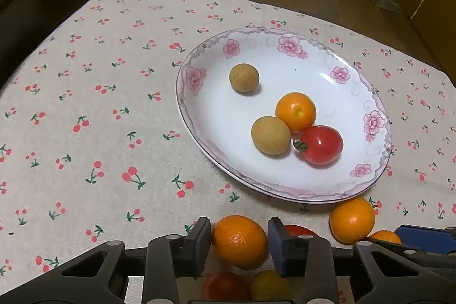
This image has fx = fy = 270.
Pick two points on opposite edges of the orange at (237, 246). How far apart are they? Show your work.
Actual size ~ 2.8 cm
Opposite edges: (231, 264), (249, 218)
Apparent size = sqrt((249 - 231)**2 + (264 - 218)**2) = 49 px
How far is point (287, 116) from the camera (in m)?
0.203
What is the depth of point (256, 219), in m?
0.190
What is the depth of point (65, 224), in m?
0.158
